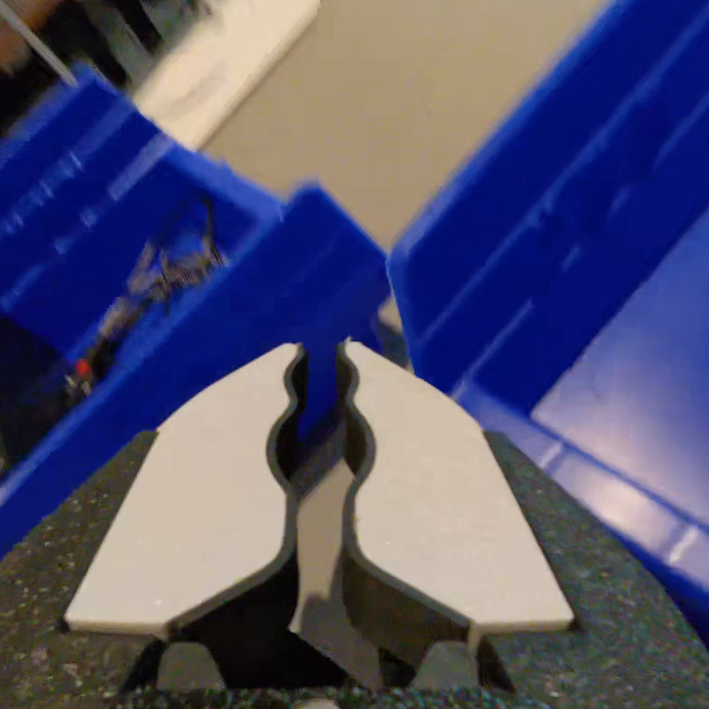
estimated 3D distance, the spot at x=573, y=527 to the spot at x=162, y=237: 12 inches
estimated 3D distance, the spot at x=593, y=122 to the spot at x=568, y=374: 3 inches
estimated 3D distance, the spot at x=652, y=50 to the spot at x=225, y=351: 6 inches
larger camera distance the spot at x=162, y=237 or the spot at x=568, y=374: The spot at x=162, y=237
the spot at x=505, y=231 depth from viewpoint: 5 inches
the spot at x=573, y=527 depth estimate: 3 inches
distance from camera to the spot at x=225, y=351: 6 inches
